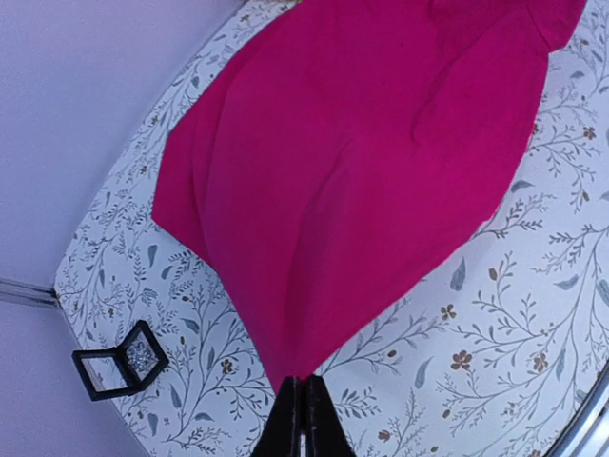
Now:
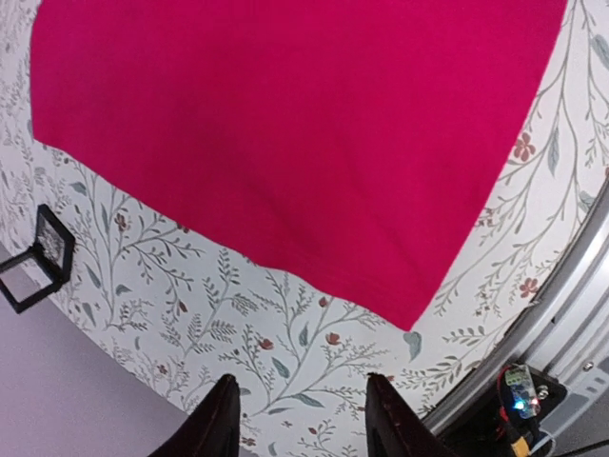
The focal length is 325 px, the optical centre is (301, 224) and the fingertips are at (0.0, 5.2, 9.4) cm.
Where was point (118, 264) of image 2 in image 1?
[209, 396]
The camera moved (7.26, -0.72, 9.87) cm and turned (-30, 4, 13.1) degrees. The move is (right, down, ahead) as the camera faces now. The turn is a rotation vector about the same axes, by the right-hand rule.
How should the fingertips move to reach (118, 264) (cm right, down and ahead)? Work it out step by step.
Same point in image 1: (209, 396)
Lens distortion: too large to triangulate
Estimated depth ≈ 27.4 cm
Right of the camera ≈ -17.4 cm
Down from the camera ≈ 3.8 cm
From the fingertips = (right, down, depth) − fingertips = (-17.4, 3.8, 27.4) − (0.0, 5.2, 9.4) = (-17.4, -1.4, 18.0) cm
Would closing now pinch that exact spot? no
